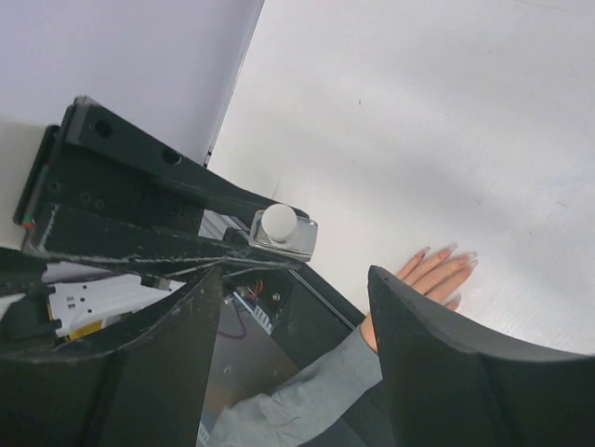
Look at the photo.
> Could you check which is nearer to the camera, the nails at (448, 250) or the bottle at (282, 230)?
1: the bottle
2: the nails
1
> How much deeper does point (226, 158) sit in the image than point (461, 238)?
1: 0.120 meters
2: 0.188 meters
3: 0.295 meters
3
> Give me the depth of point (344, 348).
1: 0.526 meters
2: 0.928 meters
1
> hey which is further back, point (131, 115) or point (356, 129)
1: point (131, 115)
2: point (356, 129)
1
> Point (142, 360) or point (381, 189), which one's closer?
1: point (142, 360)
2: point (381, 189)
1
